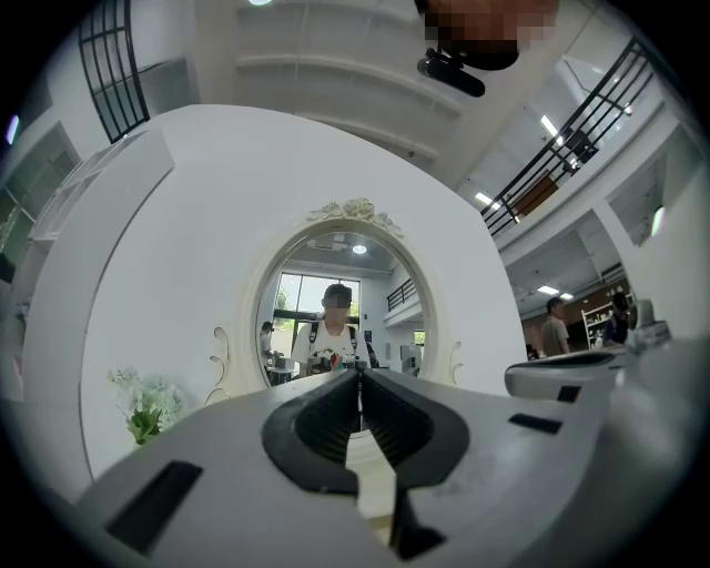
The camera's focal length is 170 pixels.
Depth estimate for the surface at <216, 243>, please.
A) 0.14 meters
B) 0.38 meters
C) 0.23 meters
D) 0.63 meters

B) 0.38 meters

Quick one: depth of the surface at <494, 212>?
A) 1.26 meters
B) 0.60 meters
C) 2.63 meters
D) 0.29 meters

C) 2.63 meters

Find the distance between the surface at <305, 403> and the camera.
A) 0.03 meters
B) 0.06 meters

B) 0.06 meters

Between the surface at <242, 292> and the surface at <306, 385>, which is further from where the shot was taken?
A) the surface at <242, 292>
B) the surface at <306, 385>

A) the surface at <242, 292>

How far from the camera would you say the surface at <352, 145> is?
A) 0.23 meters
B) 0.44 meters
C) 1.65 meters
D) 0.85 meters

D) 0.85 meters

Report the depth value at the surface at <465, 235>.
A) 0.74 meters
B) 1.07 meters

A) 0.74 meters

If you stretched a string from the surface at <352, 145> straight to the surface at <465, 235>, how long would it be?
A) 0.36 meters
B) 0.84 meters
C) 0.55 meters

B) 0.84 meters

